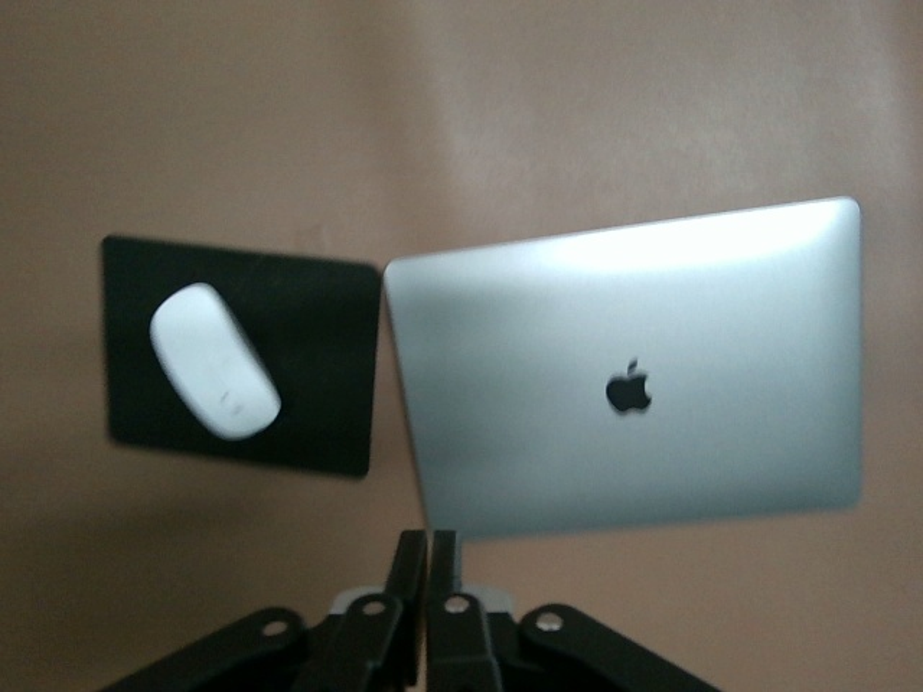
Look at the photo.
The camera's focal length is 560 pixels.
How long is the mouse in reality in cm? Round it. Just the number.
11

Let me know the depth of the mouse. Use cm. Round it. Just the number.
38

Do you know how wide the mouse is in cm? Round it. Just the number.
6

